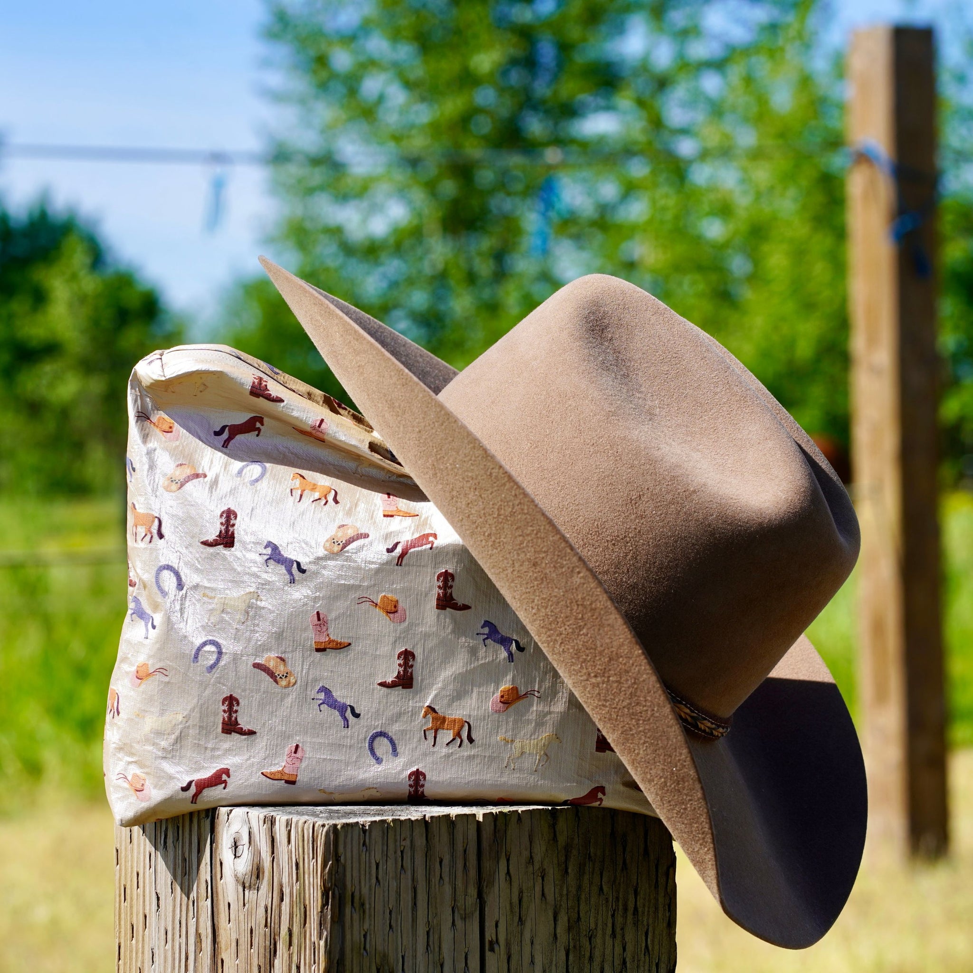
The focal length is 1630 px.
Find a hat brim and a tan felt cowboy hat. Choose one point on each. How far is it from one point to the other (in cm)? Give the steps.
Hat brim: pixel (694, 783), depth ≈ 64.4 cm
Tan felt cowboy hat: pixel (647, 566), depth ≈ 67.9 cm
Offset across the image ≈ 8.5 cm
Depth offset = 67.9 - 64.4 = 3.5 cm
Distance = sqrt(offset across the image^2 + depth offset^2) = sqrt(8.5^2 + 3.5^2) = 9.2 cm
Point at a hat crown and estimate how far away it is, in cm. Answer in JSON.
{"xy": [665, 481], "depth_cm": 68.7}
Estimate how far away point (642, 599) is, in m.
0.68
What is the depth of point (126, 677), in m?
0.71
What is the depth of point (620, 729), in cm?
64.8
